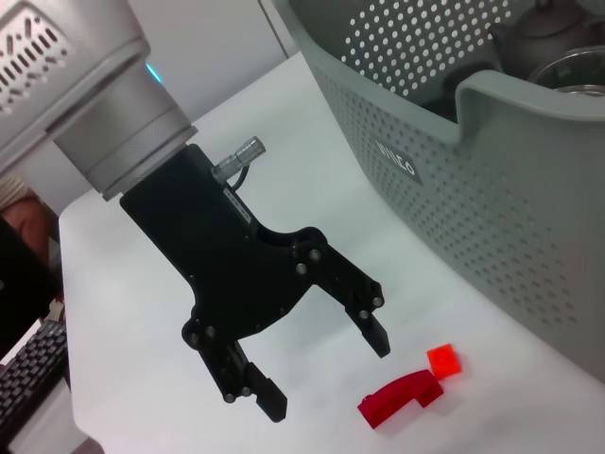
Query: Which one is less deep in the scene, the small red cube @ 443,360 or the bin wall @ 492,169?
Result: Looks like the bin wall.
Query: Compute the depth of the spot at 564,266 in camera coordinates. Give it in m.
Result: I'd estimate 0.24m.
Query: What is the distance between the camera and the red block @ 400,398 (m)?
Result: It's about 0.34m away.
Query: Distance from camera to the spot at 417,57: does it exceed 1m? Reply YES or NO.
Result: NO
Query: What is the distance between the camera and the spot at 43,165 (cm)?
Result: Looks like 77cm.
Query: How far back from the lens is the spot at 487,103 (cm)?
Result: The camera is 20cm from the spot at 487,103.
